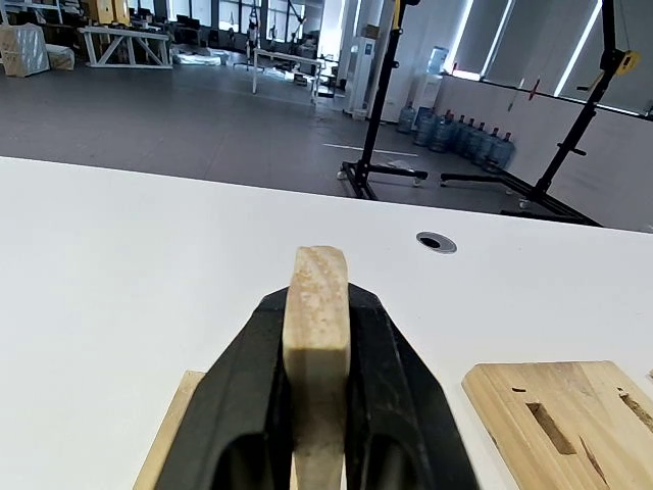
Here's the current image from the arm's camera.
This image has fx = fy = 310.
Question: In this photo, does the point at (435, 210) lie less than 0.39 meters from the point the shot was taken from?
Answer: No.

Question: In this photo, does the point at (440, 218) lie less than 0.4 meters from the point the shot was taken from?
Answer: No.

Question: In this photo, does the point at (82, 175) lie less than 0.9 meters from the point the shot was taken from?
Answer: Yes.

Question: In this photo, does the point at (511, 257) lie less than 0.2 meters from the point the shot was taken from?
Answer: No.

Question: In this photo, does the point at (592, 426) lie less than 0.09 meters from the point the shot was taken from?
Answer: No.

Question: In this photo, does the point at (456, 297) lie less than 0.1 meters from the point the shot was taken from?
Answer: No.

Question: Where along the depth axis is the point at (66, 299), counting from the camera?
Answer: Roughly 0.255 meters from the viewpoint.

